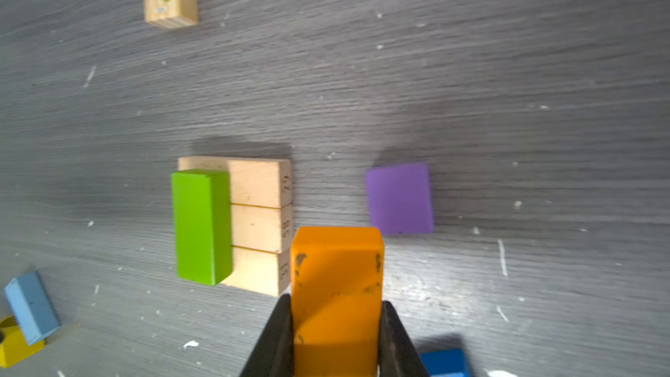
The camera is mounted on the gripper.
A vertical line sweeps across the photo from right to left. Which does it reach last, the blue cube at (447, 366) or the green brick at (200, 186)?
the green brick
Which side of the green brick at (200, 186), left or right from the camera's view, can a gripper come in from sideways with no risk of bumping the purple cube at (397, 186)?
left
